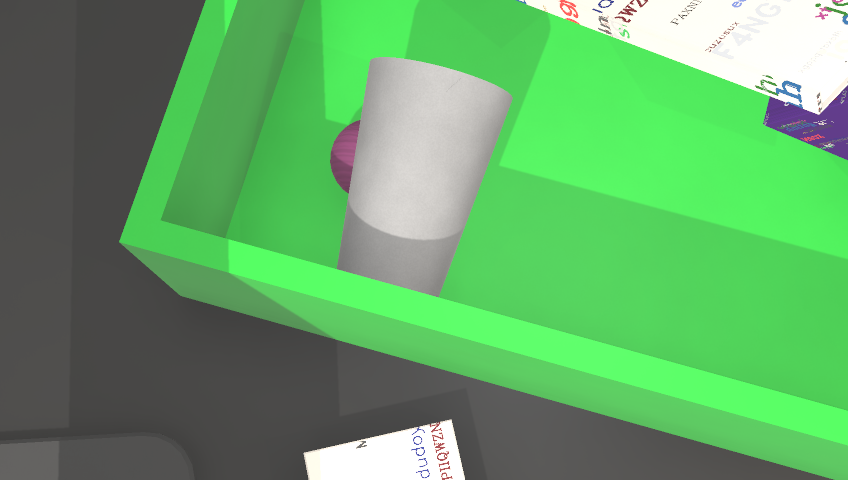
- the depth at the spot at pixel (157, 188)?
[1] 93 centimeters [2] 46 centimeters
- 2
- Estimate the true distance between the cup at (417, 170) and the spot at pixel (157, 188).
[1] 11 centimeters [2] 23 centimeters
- 1
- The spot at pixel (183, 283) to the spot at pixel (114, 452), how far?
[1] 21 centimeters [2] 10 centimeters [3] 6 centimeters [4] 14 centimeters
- 2
